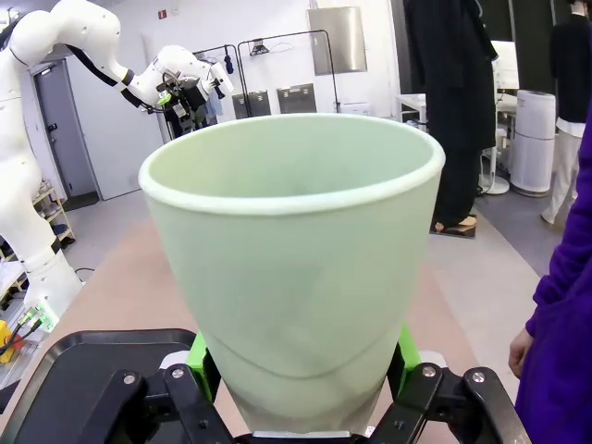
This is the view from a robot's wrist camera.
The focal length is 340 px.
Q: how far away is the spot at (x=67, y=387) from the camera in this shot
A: 0.321 meters
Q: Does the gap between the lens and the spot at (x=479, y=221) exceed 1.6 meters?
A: yes
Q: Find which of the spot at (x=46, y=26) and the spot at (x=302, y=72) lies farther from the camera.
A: the spot at (x=302, y=72)
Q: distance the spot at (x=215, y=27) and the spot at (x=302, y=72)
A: 1.156 meters
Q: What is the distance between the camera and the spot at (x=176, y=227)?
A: 0.064 meters
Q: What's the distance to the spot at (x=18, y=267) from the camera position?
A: 0.831 meters
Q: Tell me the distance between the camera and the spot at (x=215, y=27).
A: 3.259 meters
